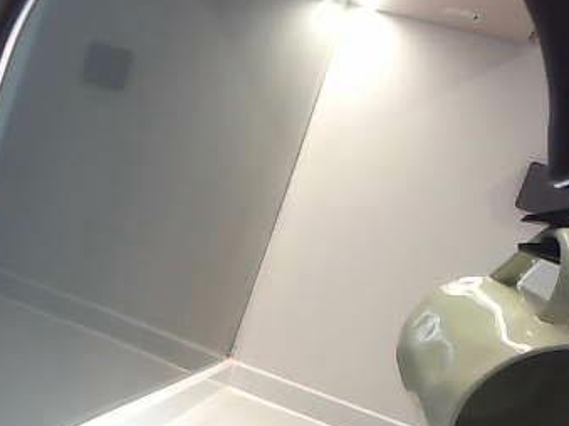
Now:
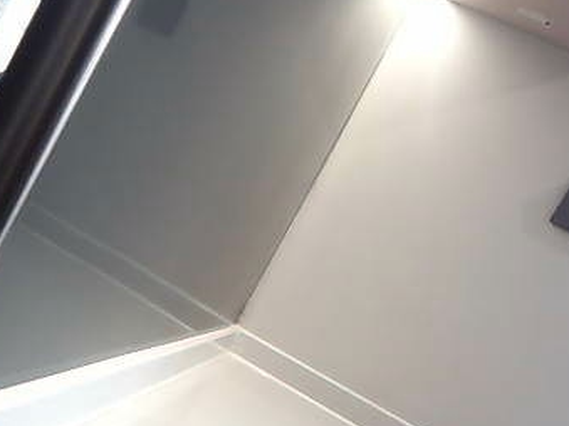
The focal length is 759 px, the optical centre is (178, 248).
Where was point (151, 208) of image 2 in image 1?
[113, 262]
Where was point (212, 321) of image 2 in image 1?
[204, 358]
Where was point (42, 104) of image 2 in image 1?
out of view
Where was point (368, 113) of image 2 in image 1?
[322, 130]
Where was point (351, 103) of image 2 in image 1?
[304, 123]
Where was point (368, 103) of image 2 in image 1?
[320, 120]
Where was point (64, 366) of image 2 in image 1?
out of view
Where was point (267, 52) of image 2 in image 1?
[203, 92]
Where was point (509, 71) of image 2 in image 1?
[449, 68]
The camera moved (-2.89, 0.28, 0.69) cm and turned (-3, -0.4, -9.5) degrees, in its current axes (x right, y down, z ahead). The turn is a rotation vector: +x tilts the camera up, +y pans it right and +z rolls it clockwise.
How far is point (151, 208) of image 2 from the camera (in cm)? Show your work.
In image 1: (113, 262)
Lens distortion: small
With the camera's turn undone = (113, 262) rotated by (3, 0.4, 9.5) degrees = (120, 212)
Disparity in x = 120 - 151 = -31 px
Pixels from centre = 120 - 178 = -58 px
Depth = (focal length * move right - pixels from centre * move ahead) / disparity = (759 * (-2.89) - (-58) * 0.69) / (-31) = (-2193.51 - (-40.02)) / (-31) = -2153.49 / (-31) = 69.5 cm
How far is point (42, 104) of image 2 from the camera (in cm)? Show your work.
In image 1: out of view, so can't triangulate
Estimated depth ~ 22.6 cm
